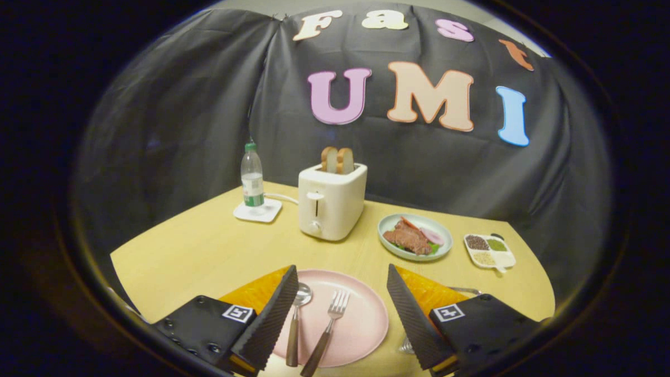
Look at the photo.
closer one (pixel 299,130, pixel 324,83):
Pixel 324,83.
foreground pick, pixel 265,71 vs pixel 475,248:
Pixel 475,248.
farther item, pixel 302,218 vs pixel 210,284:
Pixel 302,218.
